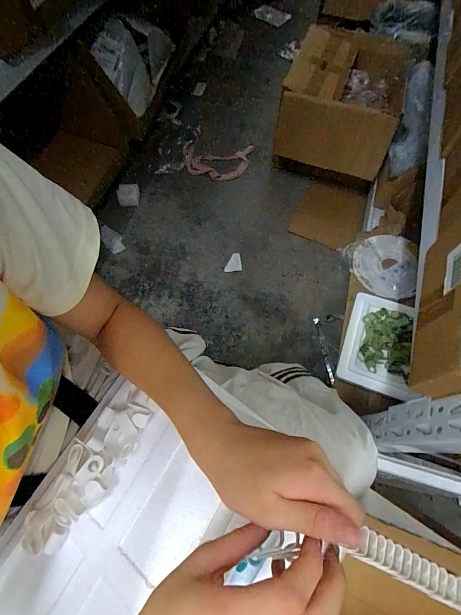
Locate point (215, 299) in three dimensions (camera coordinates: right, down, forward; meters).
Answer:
(-0.043, -0.023, 0.903)

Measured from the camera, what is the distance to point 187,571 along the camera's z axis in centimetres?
19.0

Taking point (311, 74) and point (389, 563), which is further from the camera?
point (311, 74)

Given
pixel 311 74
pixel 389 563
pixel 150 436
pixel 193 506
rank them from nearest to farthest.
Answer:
pixel 193 506 < pixel 150 436 < pixel 389 563 < pixel 311 74

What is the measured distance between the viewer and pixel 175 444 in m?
0.313

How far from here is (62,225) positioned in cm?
26.1

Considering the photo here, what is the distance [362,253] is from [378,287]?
0.342ft

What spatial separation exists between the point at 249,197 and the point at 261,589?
110.5cm

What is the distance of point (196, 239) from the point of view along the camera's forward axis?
990 millimetres

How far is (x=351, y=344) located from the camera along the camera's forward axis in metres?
0.658

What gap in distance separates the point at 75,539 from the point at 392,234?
35.44 inches

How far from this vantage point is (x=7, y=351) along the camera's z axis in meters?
0.242

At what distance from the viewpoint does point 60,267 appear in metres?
0.259

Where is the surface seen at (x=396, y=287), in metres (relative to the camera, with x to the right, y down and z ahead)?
(0.405, -0.050, 0.757)

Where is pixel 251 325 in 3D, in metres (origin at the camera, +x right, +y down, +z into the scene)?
(0.059, 0.051, 0.870)

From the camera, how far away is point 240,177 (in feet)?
3.539

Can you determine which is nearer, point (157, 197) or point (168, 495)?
point (168, 495)

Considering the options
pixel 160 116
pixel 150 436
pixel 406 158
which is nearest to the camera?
pixel 150 436

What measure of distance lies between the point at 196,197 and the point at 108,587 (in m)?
1.015

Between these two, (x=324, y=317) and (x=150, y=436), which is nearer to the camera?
(x=150, y=436)

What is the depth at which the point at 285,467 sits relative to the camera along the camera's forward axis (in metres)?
0.195

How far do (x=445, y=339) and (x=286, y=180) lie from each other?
86.8 centimetres

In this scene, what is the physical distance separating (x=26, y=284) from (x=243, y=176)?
3.145 feet
